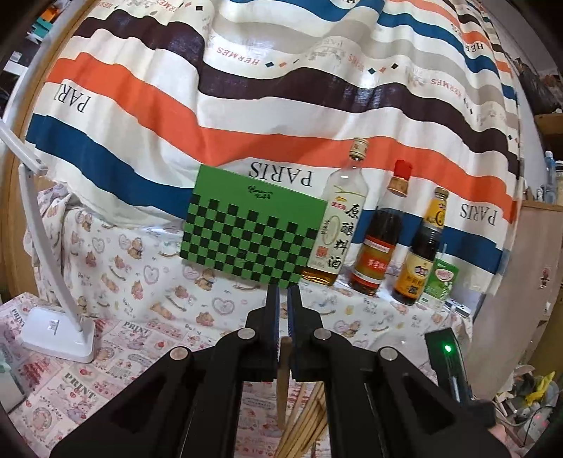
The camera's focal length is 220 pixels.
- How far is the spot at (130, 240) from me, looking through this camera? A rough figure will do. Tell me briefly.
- Roughly 29 cm from the viewpoint.
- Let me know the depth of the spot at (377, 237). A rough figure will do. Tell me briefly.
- Roughly 35 cm.
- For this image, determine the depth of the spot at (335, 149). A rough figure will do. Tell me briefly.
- Roughly 39 cm from the viewpoint.
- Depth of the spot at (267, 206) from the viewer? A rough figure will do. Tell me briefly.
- The camera is 27 cm from the spot at (267, 206).
